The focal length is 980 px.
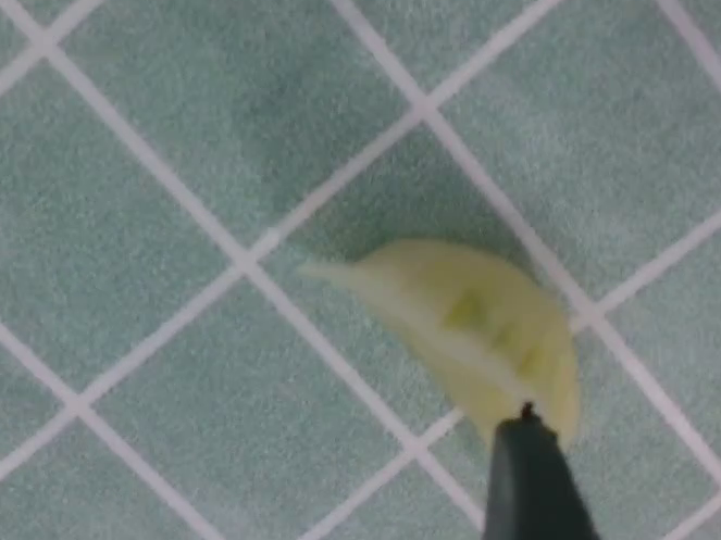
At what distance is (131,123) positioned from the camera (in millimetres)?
156

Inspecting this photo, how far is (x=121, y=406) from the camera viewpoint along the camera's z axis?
17.1 cm

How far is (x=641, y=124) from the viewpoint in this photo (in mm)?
170

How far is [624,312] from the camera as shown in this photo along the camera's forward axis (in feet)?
0.593

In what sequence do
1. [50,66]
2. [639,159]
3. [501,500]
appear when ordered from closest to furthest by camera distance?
[501,500], [50,66], [639,159]

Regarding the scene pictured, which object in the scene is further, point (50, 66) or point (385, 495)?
point (385, 495)

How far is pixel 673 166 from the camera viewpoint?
0.173 metres

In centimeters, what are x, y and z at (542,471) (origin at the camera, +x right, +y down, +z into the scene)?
(1.8, 2.0, 10.0)

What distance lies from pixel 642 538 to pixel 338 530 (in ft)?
0.193

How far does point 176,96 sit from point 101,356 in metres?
0.047

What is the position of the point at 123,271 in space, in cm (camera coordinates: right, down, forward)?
(-4.0, 0.0, 16.3)

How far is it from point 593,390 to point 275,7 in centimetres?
8.9

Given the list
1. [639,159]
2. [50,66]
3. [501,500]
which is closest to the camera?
[501,500]

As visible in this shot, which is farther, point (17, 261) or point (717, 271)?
point (717, 271)

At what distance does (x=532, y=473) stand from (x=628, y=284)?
0.283 ft

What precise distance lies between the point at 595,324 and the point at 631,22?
0.052 m

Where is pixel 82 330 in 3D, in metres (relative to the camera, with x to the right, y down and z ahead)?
(-0.048, 0.011, 0.166)

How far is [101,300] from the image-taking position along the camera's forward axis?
16.5 centimetres

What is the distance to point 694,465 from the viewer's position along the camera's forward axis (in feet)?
0.634

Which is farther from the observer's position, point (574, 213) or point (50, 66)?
point (574, 213)

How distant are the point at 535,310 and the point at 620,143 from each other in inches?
1.23

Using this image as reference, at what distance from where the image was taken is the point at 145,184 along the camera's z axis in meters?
0.159

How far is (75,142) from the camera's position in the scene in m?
0.155
